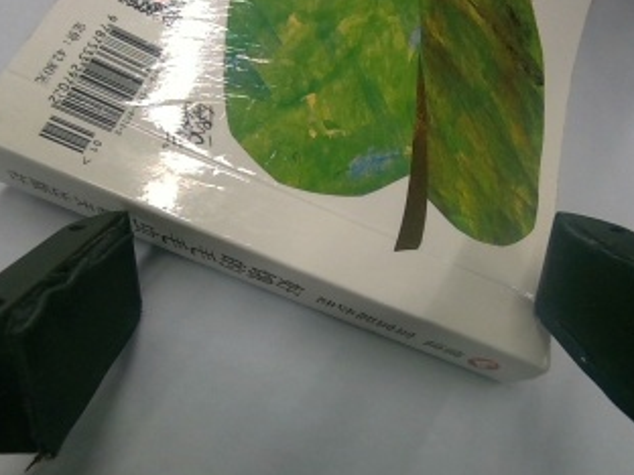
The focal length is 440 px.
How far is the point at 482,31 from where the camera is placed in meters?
0.12

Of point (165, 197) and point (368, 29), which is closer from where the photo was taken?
point (165, 197)

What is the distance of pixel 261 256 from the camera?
0.277 ft

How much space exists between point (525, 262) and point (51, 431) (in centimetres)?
9.2

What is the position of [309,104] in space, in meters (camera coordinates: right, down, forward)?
(-0.002, -0.029, 0.096)

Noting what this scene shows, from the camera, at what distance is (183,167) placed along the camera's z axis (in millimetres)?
86

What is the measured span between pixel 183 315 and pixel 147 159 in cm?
3.5

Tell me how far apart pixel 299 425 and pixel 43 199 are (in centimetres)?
7.4

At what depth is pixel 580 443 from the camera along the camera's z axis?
4.08 inches

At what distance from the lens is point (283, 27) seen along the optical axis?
101 millimetres

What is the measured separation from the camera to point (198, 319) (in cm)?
9.7

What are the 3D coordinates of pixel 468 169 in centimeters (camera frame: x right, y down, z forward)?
(3.4, -1.5, 10.0)

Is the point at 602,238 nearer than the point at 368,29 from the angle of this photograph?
Yes

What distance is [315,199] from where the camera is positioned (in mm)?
90

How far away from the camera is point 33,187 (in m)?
0.09

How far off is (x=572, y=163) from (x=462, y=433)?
0.311ft

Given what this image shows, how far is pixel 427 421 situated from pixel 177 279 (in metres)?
0.07

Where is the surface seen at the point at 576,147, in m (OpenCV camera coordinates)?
(0.086, -0.030, 0.146)

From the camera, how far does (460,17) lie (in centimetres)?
11.5

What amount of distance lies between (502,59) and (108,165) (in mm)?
99

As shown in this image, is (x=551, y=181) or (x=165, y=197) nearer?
(x=165, y=197)
